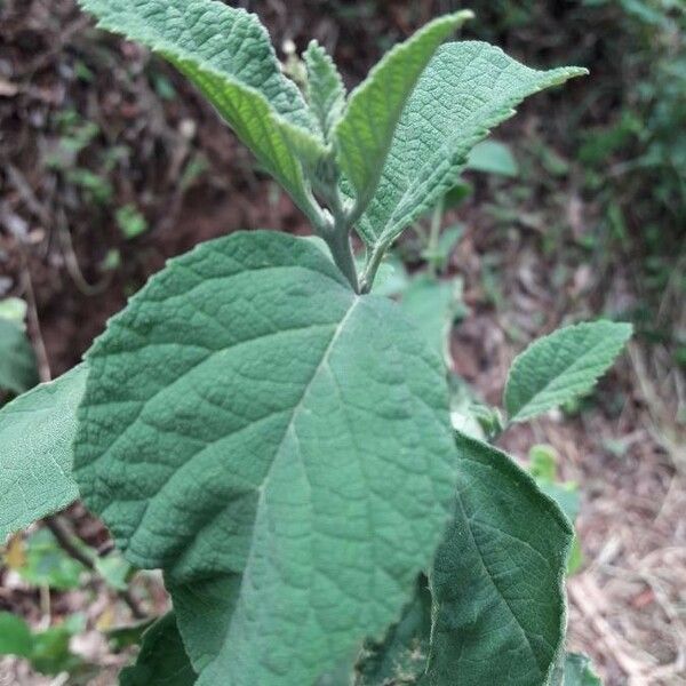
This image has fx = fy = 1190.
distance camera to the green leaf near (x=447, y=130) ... 362 millimetres
